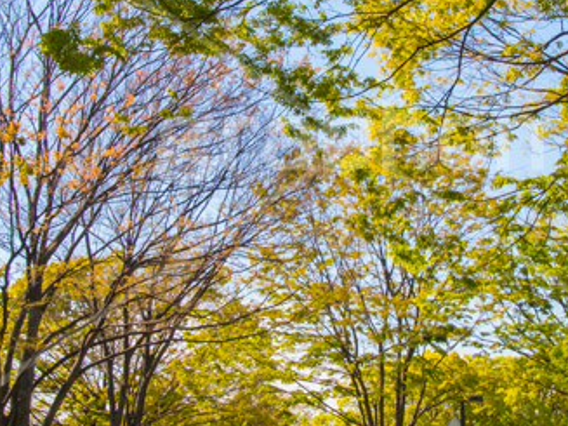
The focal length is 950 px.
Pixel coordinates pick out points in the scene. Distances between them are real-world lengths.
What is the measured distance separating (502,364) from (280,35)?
2550 cm

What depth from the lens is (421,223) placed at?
78.3 feet

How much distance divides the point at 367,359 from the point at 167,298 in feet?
25.6

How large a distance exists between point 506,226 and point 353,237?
45.2 feet

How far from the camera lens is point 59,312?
20.1m

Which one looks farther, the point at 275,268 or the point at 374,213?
the point at 275,268

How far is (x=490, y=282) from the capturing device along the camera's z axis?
18.6 m

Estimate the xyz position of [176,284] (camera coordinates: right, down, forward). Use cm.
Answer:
(-214, 141, 1945)

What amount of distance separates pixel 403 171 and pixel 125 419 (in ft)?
52.8

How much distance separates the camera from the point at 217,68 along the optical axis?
16490 millimetres

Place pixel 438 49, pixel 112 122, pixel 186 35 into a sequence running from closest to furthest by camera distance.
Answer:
pixel 186 35 → pixel 438 49 → pixel 112 122

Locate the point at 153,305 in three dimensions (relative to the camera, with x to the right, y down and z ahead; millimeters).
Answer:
(-2717, 1916, 20436)

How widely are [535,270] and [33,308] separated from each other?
9.10 m

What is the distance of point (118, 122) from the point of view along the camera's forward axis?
15.9m

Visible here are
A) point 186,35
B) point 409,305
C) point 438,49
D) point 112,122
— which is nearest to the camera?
point 186,35

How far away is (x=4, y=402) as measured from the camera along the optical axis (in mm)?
17437

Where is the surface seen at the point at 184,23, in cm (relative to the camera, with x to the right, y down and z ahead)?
(-89, -171, 856)

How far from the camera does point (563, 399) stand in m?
38.8

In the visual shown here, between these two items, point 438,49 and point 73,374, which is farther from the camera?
point 73,374

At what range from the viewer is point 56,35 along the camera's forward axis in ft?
28.1

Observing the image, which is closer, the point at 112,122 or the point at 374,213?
the point at 374,213

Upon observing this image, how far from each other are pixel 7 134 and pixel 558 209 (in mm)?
9097

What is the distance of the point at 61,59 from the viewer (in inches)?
338
